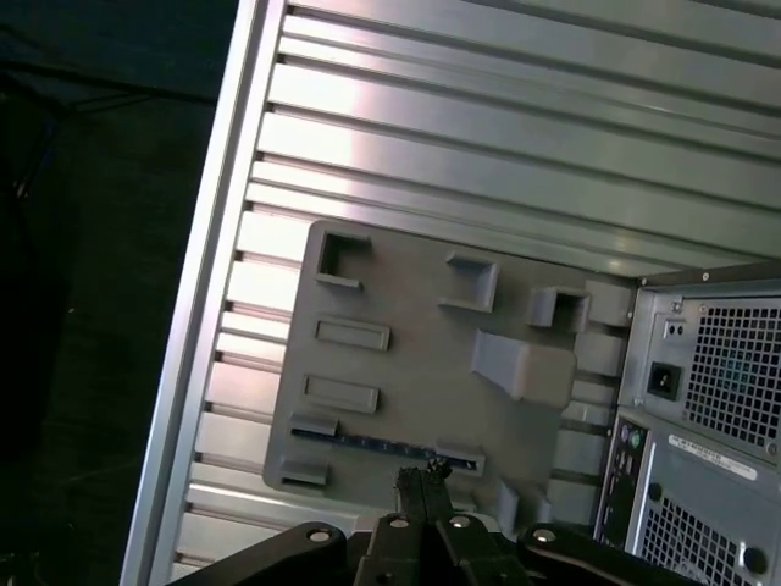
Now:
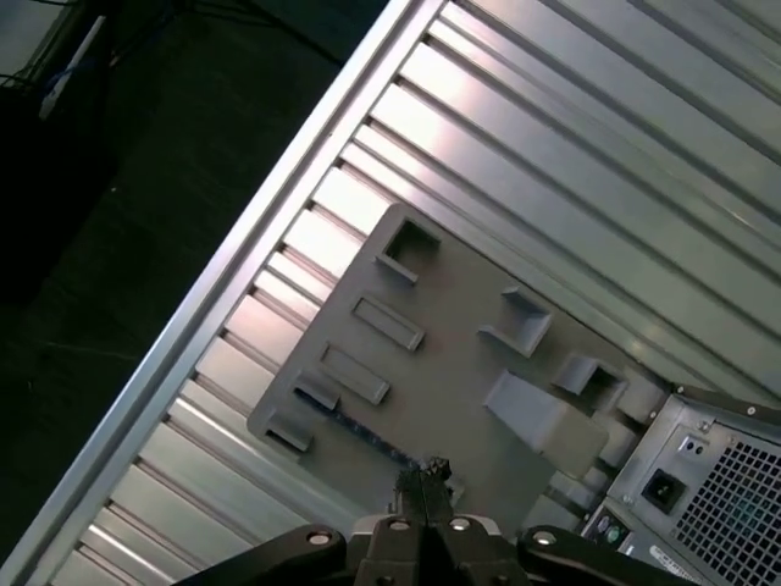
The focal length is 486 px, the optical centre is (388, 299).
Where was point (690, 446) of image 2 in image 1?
[671, 329]
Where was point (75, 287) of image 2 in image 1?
[73, 416]
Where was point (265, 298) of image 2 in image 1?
[233, 358]
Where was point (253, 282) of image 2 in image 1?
[215, 348]
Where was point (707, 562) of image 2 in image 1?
[720, 430]
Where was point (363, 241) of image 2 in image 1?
[299, 268]
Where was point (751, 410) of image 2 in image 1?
[705, 277]
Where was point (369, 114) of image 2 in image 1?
[256, 149]
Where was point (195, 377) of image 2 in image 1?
[199, 458]
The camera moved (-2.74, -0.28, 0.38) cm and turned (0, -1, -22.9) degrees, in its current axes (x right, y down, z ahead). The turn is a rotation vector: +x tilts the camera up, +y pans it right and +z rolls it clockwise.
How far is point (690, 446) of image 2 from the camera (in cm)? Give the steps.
Match in image 1: (671, 329)
Lens distortion: small
Corrected for the turn = (671, 329) rotated by (0, 1, 22.9) degrees = (648, 440)
Disparity in x = 648 - 690 = -42 px
Pixels from centre = 648 - 388 = 260 px
Depth = (focal length * move right - pixels from centre * move ahead) / disparity = (486 * (-2.74) - 260 * 0.38) / (-42) = (-1331.64 - 98.8) / (-42) = -1430.44 / (-42) = 34.1 cm
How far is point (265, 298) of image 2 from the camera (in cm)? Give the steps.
Match in image 1: (233, 358)
Lens distortion: small
Corrected for the turn = (233, 358) rotated by (0, 1, 22.9) degrees = (231, 295)
Disparity in x = 231 - 265 = -34 px
Pixels from centre = 231 - 388 = -157 px
Depth = (focal length * move right - pixels from centre * move ahead) / disparity = (486 * (-2.74) - (-157) * 0.38) / (-34) = (-1331.64 - (-59.66)) / (-34) = -1271.98 / (-34) = 37.4 cm
